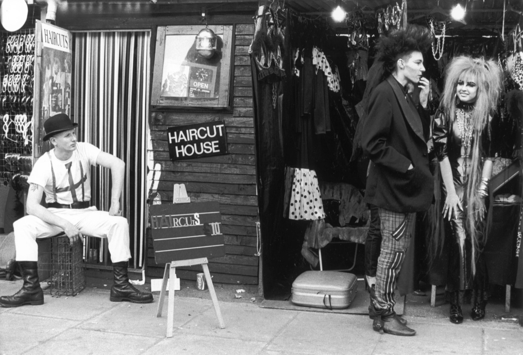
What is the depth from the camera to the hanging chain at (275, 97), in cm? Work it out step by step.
Edge pixels: (274, 82), (275, 108)
Physical size across the view ~ 23.0 cm
Size in pixels = sqrt((275 - 274)**2 + (108 - 82)**2) = 26 px
Focal length ~ 630 px
Depth = focal length * physical size / size in pixels = 630 * 23.0 / 26 = 557.3 cm
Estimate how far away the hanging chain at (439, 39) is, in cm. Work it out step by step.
Edge pixels: (437, 21), (437, 60)
Physical size across the view ~ 36.2 cm
Size in pixels = 60 - 21 = 39 px
Depth = focal length * physical size / size in pixels = 630 * 36.2 / 39 = 584.8 cm
